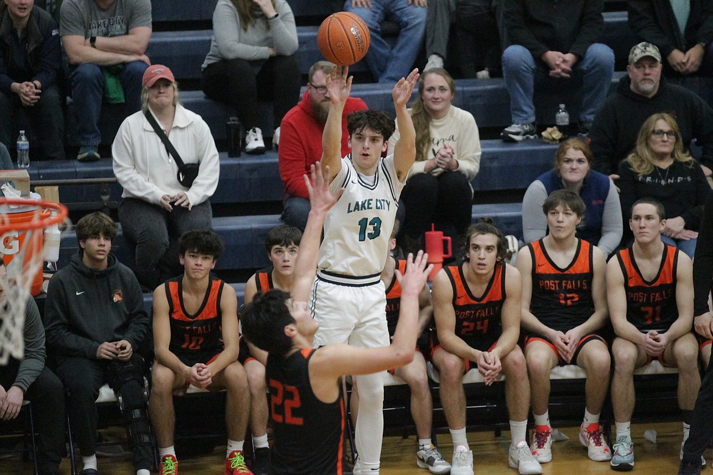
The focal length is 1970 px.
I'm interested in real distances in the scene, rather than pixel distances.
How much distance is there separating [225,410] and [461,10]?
6.44m

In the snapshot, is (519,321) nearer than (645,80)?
Yes

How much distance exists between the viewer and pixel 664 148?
1476 centimetres

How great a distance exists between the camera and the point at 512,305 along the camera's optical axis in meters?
12.7

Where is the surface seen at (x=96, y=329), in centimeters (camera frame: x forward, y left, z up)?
(1227, 162, -58)

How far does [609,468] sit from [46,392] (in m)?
3.60

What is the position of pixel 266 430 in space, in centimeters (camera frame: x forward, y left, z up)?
(1260, 58, -124)

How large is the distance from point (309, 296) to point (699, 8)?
25.7 ft

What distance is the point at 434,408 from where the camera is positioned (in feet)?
44.8

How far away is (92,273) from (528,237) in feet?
11.6

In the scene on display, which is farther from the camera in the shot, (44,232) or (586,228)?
(586,228)

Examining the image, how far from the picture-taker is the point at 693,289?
41.9ft

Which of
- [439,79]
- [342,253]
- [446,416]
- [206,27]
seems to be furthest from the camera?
[206,27]

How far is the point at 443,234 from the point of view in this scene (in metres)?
14.8

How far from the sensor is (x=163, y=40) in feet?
57.0

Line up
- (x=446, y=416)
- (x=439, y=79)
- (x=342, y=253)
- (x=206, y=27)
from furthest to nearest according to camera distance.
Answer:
(x=206, y=27)
(x=439, y=79)
(x=446, y=416)
(x=342, y=253)

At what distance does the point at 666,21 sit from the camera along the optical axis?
1720 cm

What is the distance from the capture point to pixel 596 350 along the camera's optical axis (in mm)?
12750

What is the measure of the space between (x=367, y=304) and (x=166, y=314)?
217cm

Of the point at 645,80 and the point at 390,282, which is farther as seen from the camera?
the point at 645,80

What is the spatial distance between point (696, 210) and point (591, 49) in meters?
2.58

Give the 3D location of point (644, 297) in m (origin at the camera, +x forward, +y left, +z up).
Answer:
(13.07, -1.91, -0.40)

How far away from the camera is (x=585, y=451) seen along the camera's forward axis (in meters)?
13.0
